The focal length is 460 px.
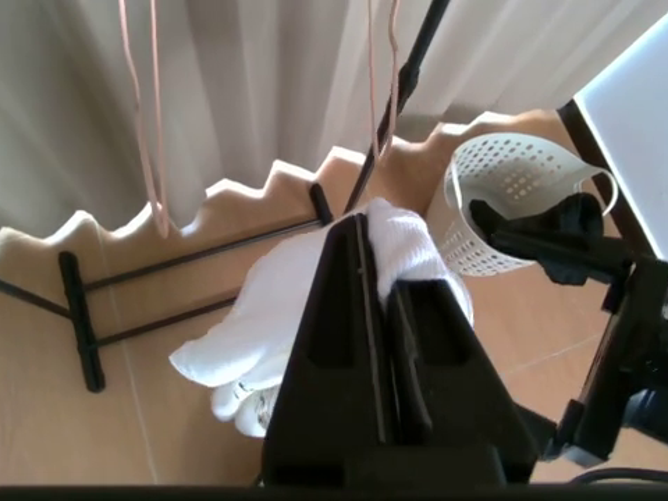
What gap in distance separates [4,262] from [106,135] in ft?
1.944

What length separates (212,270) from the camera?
1349 millimetres

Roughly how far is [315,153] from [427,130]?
1.332 ft

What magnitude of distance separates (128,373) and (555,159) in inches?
52.90

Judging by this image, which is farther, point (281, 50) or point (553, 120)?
point (553, 120)

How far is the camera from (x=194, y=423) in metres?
1.224

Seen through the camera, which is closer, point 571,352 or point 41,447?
point 41,447

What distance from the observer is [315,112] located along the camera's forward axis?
1.140m

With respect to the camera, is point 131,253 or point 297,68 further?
point 131,253

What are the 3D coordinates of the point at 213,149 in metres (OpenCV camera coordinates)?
(-0.321, -0.270, 1.213)

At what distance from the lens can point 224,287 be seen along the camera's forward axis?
1.340 meters

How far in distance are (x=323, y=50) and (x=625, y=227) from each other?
1272 mm

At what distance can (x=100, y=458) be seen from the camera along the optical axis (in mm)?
1166

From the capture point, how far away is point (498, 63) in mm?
1248

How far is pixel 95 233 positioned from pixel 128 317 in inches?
10.85

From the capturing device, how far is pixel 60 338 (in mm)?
1237

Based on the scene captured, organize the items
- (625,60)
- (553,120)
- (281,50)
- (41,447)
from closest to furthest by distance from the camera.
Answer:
(281,50) → (41,447) → (625,60) → (553,120)

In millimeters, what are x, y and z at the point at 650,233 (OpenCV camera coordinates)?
(1059, -59, 1498)

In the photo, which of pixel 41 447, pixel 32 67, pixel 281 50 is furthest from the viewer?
pixel 41 447

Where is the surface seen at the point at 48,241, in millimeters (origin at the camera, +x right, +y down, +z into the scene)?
(-819, -26, 1298)

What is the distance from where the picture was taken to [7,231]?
1.268 m

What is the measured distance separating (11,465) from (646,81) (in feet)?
6.786

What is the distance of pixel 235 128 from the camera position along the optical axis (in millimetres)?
1100
